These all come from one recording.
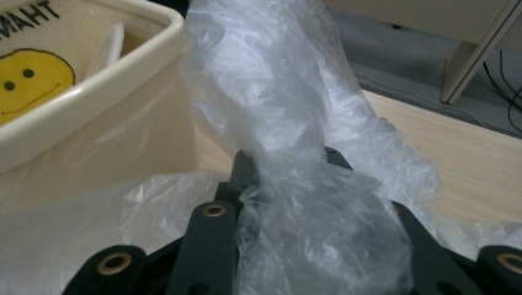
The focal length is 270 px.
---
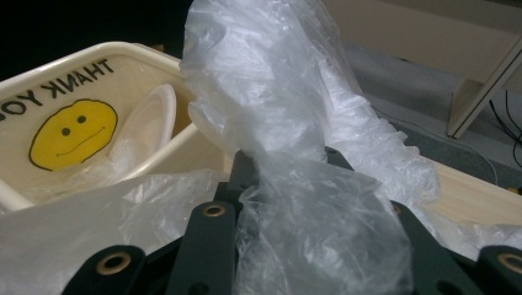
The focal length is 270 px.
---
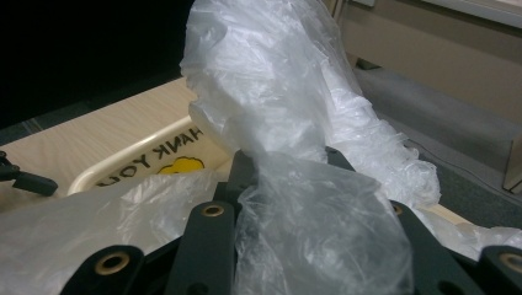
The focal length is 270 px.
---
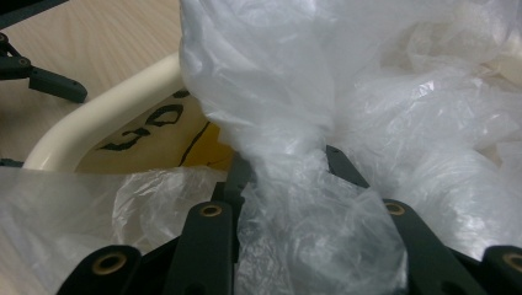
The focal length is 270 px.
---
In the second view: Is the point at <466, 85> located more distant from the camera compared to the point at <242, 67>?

yes

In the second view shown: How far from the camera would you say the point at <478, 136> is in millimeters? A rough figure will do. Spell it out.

one thousand five hundred eight millimetres

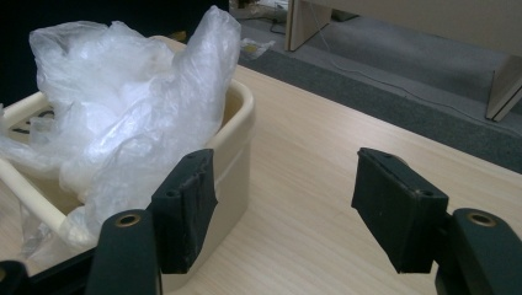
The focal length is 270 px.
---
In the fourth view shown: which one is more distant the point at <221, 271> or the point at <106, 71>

the point at <106, 71>

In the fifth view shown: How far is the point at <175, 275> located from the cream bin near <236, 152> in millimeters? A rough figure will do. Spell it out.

one hundred twenty-eight millimetres

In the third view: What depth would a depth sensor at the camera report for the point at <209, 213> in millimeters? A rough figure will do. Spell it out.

seventy-two millimetres

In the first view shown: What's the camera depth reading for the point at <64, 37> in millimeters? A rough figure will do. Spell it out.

two hundred fifty-one millimetres

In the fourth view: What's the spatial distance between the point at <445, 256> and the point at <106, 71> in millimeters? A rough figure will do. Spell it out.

two hundred ninety-nine millimetres

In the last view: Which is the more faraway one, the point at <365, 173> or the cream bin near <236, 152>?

the cream bin near <236, 152>

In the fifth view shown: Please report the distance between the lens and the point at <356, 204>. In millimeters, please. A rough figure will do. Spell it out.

ninety-nine millimetres

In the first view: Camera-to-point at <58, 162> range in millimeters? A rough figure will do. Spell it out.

one hundred forty millimetres

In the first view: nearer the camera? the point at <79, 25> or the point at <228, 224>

the point at <228, 224>

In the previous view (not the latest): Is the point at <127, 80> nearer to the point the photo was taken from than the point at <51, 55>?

yes

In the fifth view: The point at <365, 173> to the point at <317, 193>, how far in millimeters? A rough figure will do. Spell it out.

two hundred forty-two millimetres

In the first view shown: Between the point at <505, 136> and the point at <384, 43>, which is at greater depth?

the point at <384, 43>

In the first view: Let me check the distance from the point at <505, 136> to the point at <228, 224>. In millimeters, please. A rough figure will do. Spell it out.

four hundred thirty-one millimetres

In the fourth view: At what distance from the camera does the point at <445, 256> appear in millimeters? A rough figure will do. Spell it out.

fifty-seven millimetres

